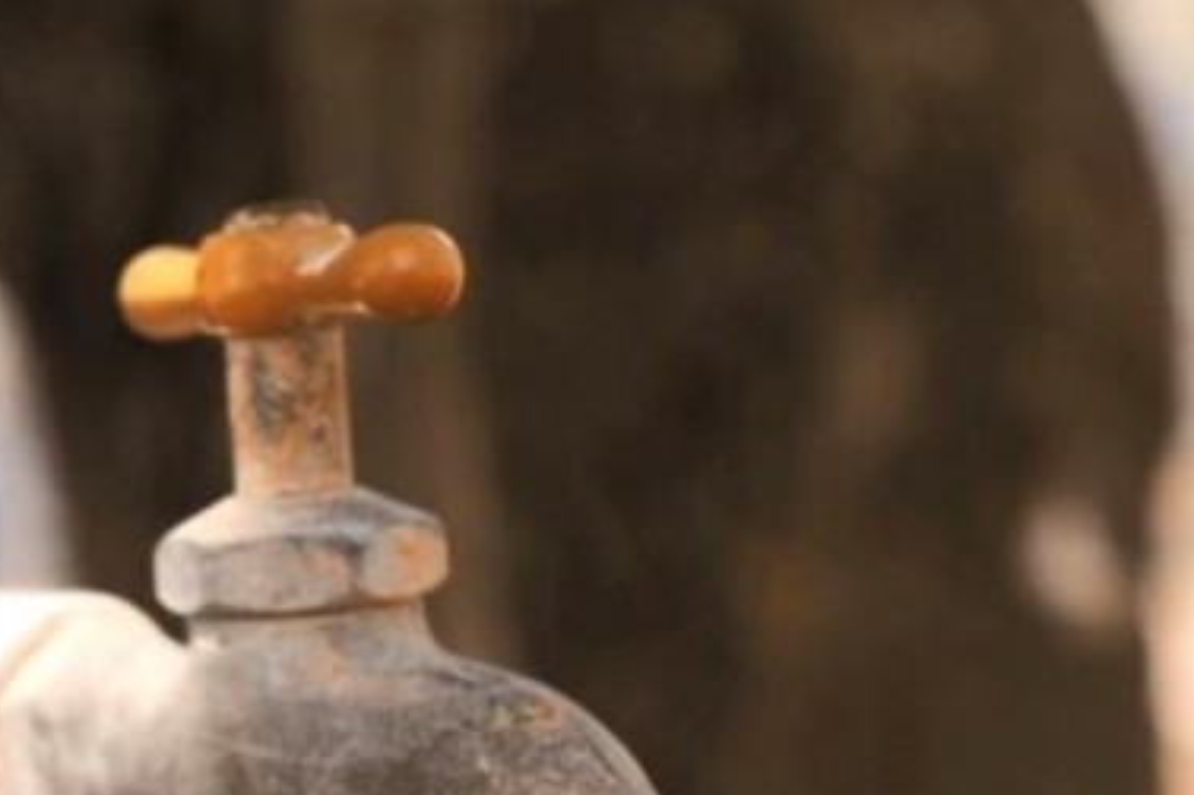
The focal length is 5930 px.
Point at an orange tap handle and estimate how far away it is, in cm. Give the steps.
Location: (289, 277)
Endpoints: (121, 292), (460, 264)
Apparent size = √((460 - 121)² + (292 - 264)²) = 340 px
True size ≈ 3.0 cm
Distance = focal length · true size / apparent size = 5930 · 3.0 / 340 = 52.3 cm
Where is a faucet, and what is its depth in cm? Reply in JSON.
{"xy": [353, 688], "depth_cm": 52.9}
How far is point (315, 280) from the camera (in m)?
0.522
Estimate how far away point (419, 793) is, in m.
0.524
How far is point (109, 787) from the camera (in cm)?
56.0
